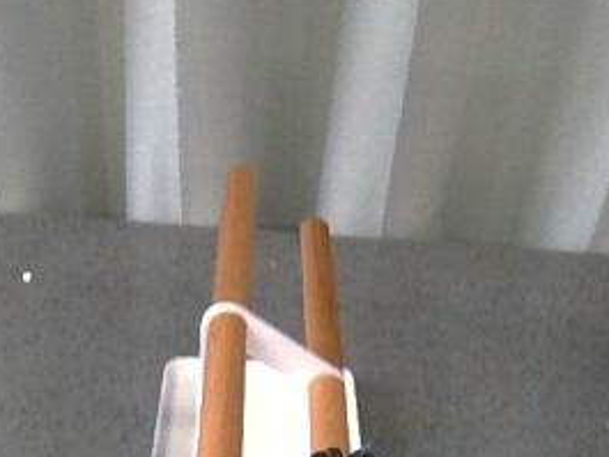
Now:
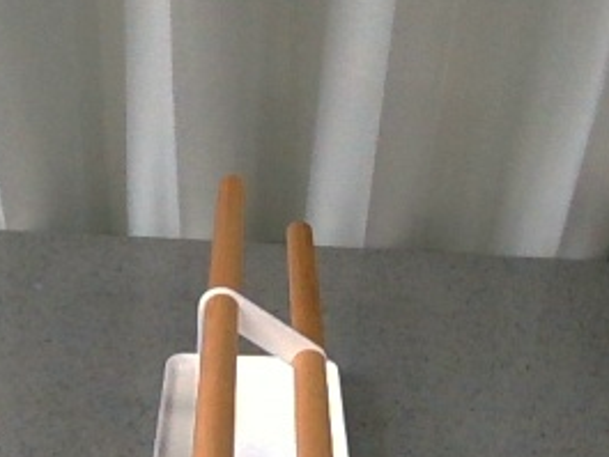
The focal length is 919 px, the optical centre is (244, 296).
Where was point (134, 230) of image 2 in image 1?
[132, 213]
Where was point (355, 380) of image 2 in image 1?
[371, 390]
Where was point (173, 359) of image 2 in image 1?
[172, 363]
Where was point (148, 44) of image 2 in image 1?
[149, 13]
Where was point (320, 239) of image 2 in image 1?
[335, 230]
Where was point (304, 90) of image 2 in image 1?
[319, 66]
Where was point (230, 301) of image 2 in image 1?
[237, 320]
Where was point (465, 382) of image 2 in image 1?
[491, 393]
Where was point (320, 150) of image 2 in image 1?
[336, 131]
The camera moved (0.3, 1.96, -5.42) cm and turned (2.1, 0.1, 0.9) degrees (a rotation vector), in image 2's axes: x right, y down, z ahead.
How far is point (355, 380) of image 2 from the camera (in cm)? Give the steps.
Match in image 1: (371, 390)
Lens distortion: small
Corrected for the turn = (371, 390) rotated by (-2.1, -0.1, -0.9) degrees = (372, 422)
Parallax in y = 422 - 380 = 42 px
Pixels from centre = 422 - 296 = 126 px
Depth = (focal length · move down - pixels from centre · move ahead) / parallax = (919 · 1.96 - 126 · (-5.42)) / 42 = (1801.24 - (-682.92)) / 42 = 2484.16 / 42 = 59.1 cm
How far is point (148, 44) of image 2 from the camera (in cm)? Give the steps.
Match in image 1: (149, 13)
Lens distortion: small
Corrected for the turn = (149, 13) rotated by (-2.1, -0.1, -0.9) degrees = (144, 51)
Parallax in y = 51 - 44 = 7 px, too small to triangulate
Depth ≈ 65.4 cm
